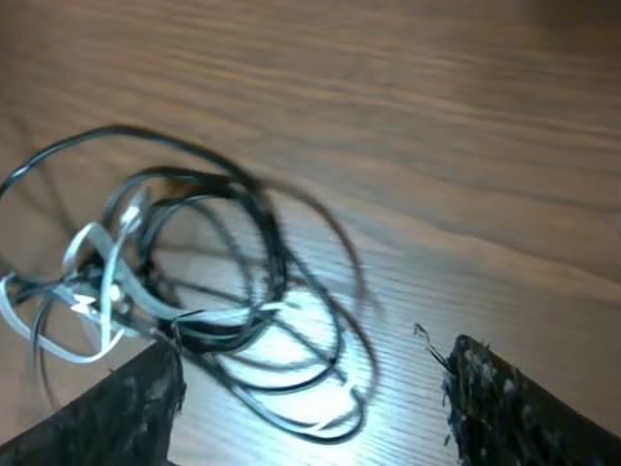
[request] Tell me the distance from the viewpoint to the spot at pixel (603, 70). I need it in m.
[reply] 0.202 meters.
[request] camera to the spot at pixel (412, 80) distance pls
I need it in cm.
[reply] 22.6 centimeters.
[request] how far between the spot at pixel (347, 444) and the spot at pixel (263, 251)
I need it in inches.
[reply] 5.4 inches.
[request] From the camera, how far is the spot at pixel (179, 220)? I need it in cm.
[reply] 28.0 centimeters.
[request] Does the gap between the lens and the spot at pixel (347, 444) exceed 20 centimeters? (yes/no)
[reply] Yes.
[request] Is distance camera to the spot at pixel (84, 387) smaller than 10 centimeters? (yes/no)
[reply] No.
